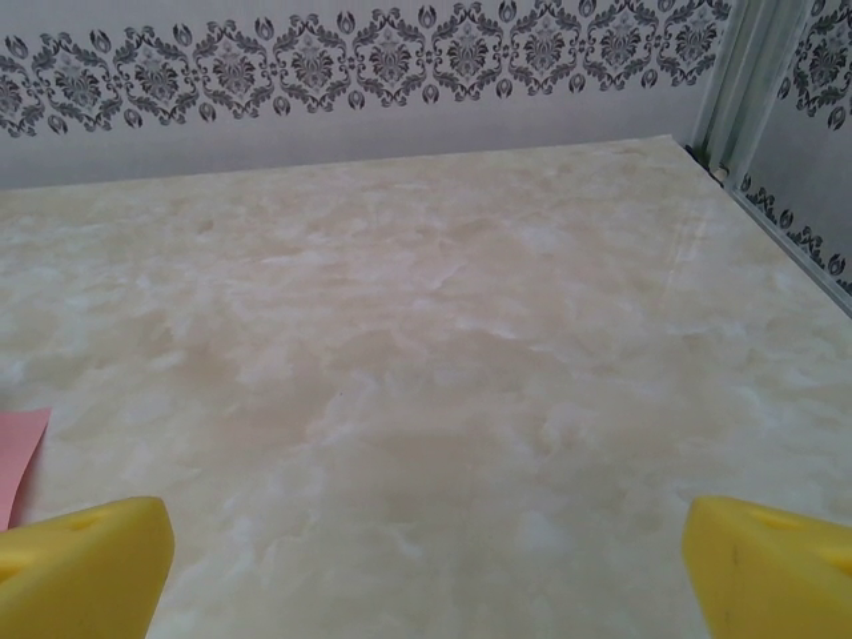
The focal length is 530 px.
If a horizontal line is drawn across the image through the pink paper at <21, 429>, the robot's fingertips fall below it.
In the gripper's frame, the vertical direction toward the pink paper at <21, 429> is down.
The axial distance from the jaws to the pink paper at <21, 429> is 12 centimeters.
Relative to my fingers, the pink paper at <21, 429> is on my left.
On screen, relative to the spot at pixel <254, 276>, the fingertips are lower.
